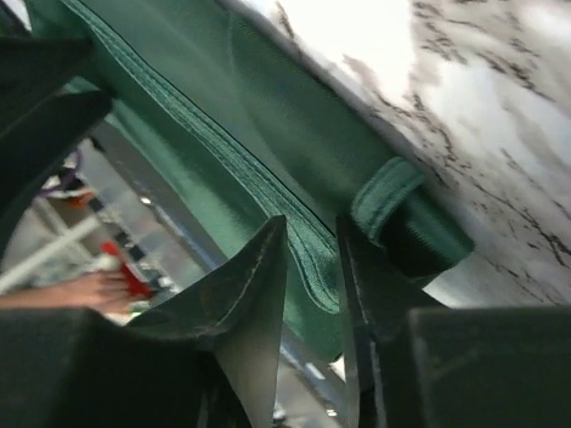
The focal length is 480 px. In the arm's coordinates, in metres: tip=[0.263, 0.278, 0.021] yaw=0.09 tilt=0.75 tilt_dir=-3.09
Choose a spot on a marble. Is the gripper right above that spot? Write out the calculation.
Marble: at (515, 21)
Where the gripper would land: (313, 225)
Error right in the image ≈ 0.040 m
Error up in the image ≈ 0.086 m
Image right, in the arm's axes = (cos(yaw), sin(yaw)) = (cos(0.09), sin(0.09)) = (0.996, 0.090)
Image up, in the arm's axes = (-sin(yaw), cos(yaw)) = (-0.090, 0.996)
Move = error right × image right + error up × image up = 0.040 × (0.996, 0.090) + 0.086 × (-0.090, 0.996) = (0.032, 0.089) m
Target = tip + move = (0.263, 0.278) + (0.032, 0.089) = (0.295, 0.367) m
Length of the move = √(0.032² + 0.089²) = 0.095 m
Lined up (within 0.02 m)? 0.095 ≥ 0.02, so no
